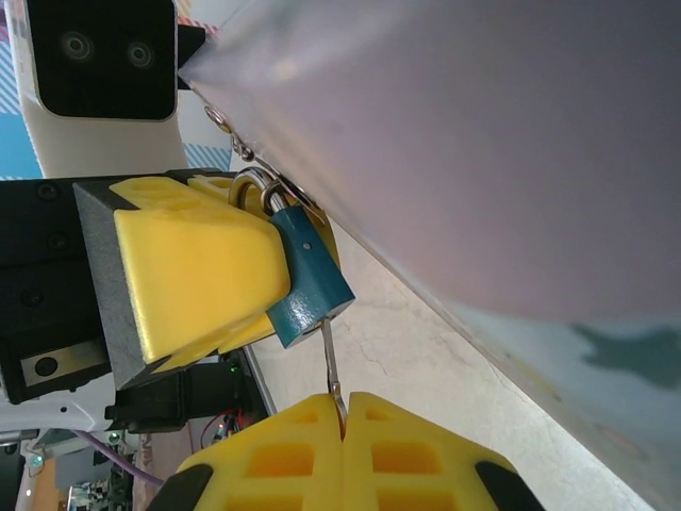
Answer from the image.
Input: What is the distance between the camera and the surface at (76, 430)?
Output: About 40.2 cm.
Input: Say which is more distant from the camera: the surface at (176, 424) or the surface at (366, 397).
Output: The surface at (176, 424) is the farther one.
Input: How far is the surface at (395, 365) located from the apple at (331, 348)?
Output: I can't answer that: there isn't an apple in the photo.
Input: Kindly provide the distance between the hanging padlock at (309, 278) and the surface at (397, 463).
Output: Around 3.8 cm, point to point.
